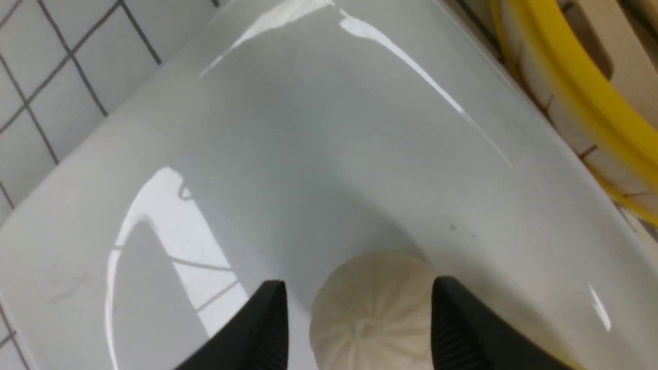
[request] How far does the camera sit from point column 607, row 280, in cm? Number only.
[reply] 16
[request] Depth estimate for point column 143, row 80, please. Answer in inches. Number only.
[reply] 10
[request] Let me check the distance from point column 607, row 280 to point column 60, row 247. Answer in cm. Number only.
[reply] 25
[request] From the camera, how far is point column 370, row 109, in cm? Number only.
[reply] 20
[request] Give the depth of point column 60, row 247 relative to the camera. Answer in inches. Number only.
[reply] 9
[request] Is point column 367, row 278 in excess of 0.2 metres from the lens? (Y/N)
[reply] N
